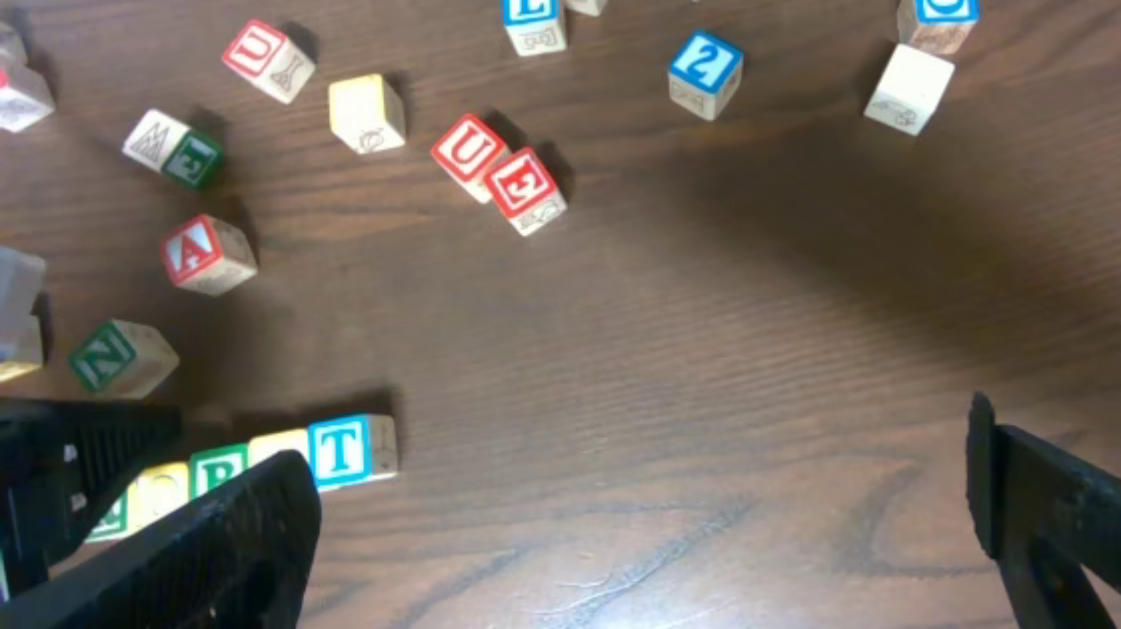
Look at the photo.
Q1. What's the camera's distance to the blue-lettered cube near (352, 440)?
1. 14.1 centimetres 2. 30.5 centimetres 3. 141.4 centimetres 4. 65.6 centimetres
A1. 2

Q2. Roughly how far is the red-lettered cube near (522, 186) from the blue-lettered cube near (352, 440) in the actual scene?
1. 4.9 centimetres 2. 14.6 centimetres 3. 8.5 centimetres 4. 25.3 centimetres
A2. 2

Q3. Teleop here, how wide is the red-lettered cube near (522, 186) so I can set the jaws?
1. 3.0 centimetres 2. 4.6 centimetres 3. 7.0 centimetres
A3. 1

